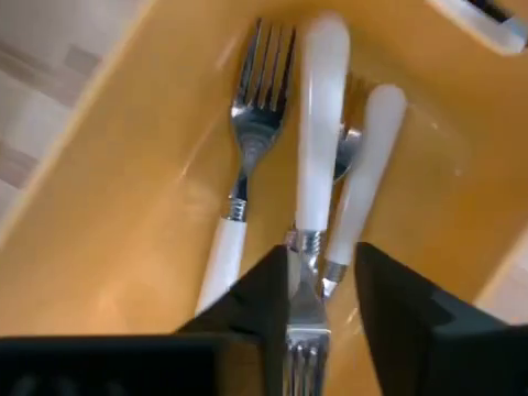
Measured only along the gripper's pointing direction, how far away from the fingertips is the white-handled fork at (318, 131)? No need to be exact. The white-handled fork at (318, 131): 4 centimetres.
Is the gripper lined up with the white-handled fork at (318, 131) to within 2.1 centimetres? No
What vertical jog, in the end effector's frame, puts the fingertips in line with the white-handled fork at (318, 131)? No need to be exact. You'd move 3 centimetres up.
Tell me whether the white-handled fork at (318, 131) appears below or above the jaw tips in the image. The white-handled fork at (318, 131) appears above the jaw tips in the image.
